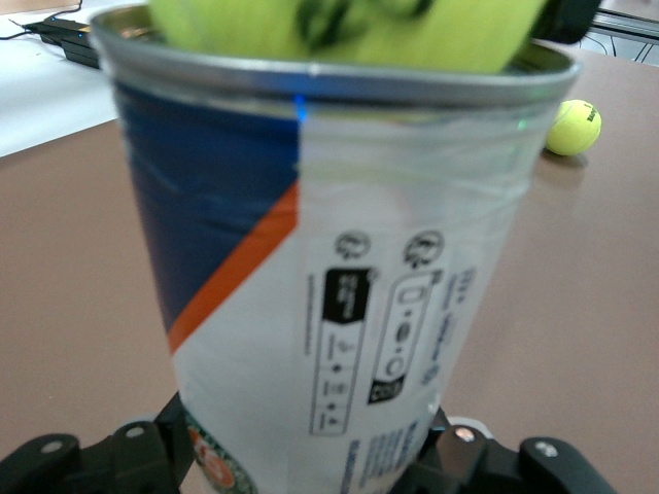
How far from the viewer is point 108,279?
0.29 meters

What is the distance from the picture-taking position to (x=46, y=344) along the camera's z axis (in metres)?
0.25

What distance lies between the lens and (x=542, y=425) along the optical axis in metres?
0.24

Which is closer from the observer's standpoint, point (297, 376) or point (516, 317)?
point (297, 376)

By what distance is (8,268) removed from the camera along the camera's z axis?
0.29m

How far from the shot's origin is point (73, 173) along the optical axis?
389 millimetres

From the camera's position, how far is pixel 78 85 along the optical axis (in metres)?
0.54

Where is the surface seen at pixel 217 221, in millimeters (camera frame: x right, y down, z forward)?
(-18, -5, 62)

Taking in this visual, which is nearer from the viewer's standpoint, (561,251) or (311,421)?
(311,421)

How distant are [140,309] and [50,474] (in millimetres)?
195

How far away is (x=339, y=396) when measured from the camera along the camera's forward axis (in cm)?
7.6

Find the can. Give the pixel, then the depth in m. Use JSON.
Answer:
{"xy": [330, 279], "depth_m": 0.064}

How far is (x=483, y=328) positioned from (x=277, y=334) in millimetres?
257

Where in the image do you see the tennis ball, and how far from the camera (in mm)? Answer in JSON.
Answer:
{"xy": [350, 31], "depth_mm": 61}

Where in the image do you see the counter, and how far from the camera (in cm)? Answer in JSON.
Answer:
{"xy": [83, 258], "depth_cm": 30.6}

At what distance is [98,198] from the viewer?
0.36m

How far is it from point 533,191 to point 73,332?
0.45 metres

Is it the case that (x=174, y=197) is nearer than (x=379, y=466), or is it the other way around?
(x=174, y=197)

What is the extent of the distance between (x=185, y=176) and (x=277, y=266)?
0.064ft

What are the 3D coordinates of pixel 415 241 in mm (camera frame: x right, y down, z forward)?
(13, -2, 64)
